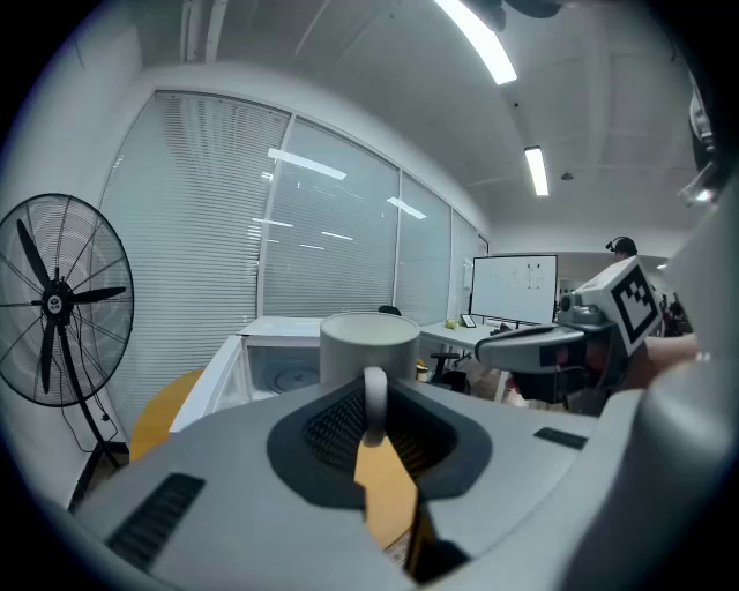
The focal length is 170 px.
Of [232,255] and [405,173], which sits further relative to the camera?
[405,173]

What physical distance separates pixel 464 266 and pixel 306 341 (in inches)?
109.74

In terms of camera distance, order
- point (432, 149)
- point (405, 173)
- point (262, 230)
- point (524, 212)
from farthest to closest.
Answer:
point (524, 212) → point (432, 149) → point (405, 173) → point (262, 230)

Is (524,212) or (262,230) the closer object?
(262,230)

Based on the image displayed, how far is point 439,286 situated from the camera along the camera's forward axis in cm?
210.8

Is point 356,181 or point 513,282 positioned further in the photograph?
point 513,282

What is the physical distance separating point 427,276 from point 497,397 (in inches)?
54.63

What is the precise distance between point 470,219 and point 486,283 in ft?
3.970

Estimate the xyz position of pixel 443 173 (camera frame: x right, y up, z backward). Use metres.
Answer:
(1.049, 1.762, -2.126)

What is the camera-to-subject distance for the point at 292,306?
3.382ft

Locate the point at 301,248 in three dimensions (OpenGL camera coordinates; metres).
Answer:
(-0.441, 0.293, -1.042)

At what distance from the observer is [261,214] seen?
867 mm

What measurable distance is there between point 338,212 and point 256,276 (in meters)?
0.709

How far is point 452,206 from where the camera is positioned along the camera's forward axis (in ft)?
7.411

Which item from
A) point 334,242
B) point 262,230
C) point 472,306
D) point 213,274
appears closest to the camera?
point 213,274

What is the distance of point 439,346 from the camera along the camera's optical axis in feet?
6.939

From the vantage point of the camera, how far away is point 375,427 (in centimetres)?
9.4

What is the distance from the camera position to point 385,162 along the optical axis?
1.427 m

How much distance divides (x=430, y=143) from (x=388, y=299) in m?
2.278

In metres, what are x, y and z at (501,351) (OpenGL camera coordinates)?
(0.123, -0.054, -0.138)

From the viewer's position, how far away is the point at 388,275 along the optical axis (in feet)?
5.057

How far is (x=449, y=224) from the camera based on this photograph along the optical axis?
2230 millimetres

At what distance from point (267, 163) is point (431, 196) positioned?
1.797 metres
